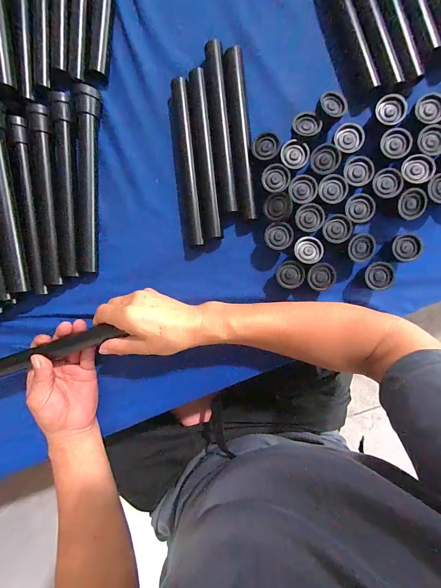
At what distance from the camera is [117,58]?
1.175 feet

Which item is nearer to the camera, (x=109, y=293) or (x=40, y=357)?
(x=40, y=357)

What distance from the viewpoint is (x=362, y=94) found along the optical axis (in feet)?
1.064

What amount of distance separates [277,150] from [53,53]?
340mm

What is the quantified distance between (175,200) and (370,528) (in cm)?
39.1

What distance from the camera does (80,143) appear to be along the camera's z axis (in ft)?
1.147

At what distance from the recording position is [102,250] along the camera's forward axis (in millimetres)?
373

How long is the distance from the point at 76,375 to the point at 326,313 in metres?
0.344

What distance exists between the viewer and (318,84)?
1.109 ft

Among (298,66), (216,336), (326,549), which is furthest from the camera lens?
(298,66)

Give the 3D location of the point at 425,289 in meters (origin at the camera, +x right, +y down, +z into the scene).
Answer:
(0.276, -0.006, 0.341)

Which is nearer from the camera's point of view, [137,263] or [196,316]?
[196,316]

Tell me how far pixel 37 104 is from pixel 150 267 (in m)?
0.267

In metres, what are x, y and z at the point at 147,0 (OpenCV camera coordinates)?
(-0.101, -0.407, 0.352)

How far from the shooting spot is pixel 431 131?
302 mm

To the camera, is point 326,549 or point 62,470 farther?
point 62,470

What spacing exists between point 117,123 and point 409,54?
384mm

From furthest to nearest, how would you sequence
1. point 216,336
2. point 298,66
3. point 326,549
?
point 298,66
point 216,336
point 326,549

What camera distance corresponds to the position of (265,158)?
32.6cm

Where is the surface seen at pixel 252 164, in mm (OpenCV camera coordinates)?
(42, -170, 335)

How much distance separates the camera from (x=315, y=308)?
0.977 ft

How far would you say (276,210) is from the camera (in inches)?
12.78

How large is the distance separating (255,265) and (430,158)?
23.9 centimetres
